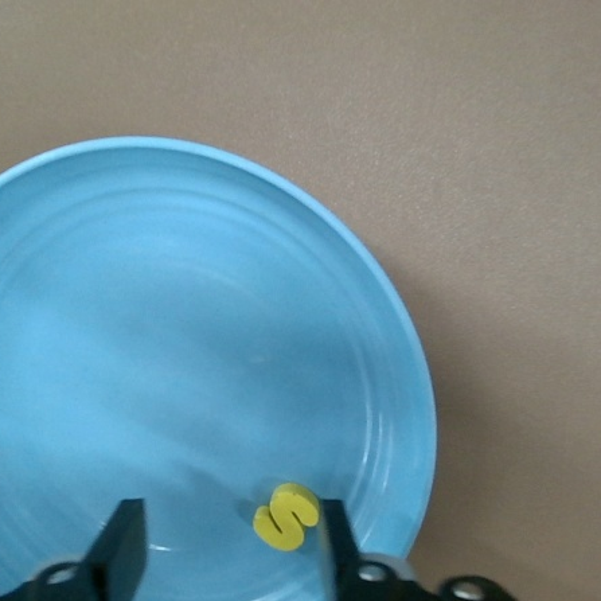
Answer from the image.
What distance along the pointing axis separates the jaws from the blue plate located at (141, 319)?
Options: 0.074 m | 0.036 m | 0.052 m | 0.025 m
0.036 m
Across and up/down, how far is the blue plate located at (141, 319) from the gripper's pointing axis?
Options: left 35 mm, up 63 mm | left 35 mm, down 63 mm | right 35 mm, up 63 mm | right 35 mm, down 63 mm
left 35 mm, up 63 mm
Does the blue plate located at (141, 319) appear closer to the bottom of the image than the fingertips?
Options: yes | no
no
